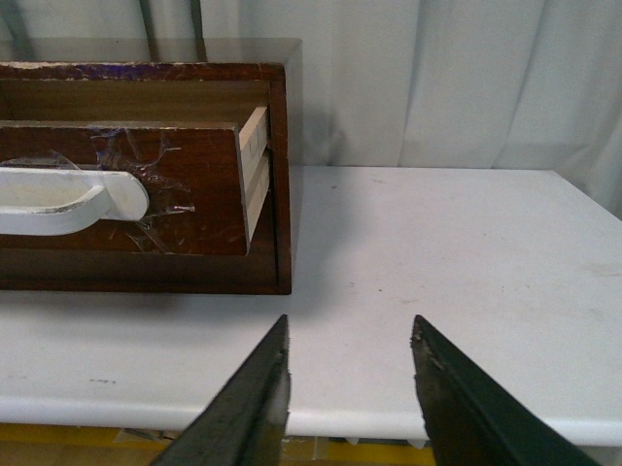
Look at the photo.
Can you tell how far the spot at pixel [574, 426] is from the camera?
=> 27.5 cm.
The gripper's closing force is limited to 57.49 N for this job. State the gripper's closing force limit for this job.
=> The closing force limit is 57.49 N.
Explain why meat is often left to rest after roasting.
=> Resting lets the juices settle back into the meat so that fewer run out when it is carved.
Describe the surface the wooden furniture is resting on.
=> It is resting on a smooth white tabletop with a few faint marks.
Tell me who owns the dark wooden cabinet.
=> I can't tell who owns it from a photo.
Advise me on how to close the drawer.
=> Push its front gently and straight inward.
